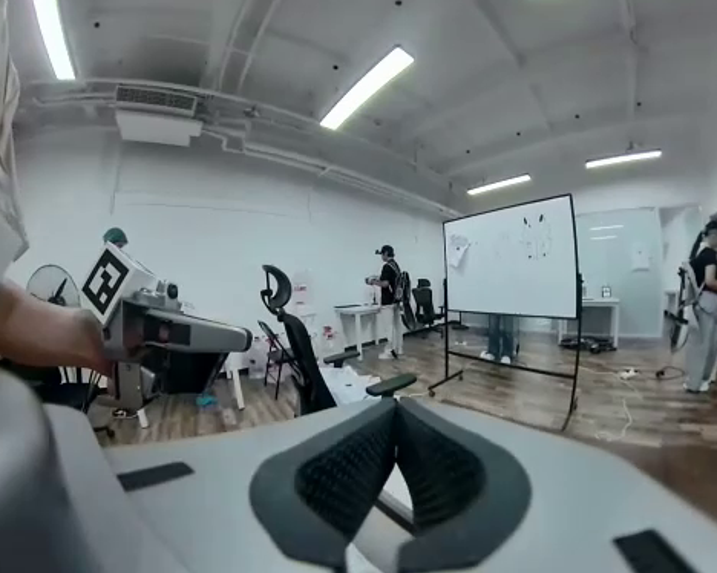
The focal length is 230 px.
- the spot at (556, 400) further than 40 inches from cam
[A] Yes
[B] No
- A
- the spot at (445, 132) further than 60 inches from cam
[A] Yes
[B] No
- A
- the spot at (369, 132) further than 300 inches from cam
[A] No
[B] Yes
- A
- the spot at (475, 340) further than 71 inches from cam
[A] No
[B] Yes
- B
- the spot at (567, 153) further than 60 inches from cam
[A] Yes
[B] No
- A
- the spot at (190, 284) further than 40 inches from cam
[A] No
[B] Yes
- B
